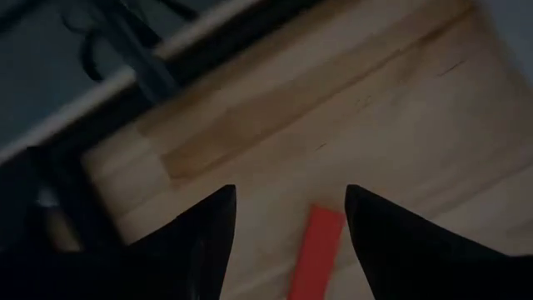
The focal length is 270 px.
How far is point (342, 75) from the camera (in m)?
0.210
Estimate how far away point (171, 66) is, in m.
0.210
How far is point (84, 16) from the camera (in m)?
0.231
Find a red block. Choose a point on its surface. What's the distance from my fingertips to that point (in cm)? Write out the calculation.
Where the fingertips would meet: at (293, 199), depth ≈ 11.0 cm
Red block: at (317, 249), depth ≈ 19.8 cm
Forward = object depth - fingertip depth = 19.8 - 11.0 = 8.8 cm
Right of the fingertips ≈ 2.6 cm
Down from the fingertips ≈ 5.2 cm
Distance = sqrt(forward^2 + right^2 + down^2) = sqrt(8.8^2 + 2.6^2 + 5.2^2) = 10.5 cm
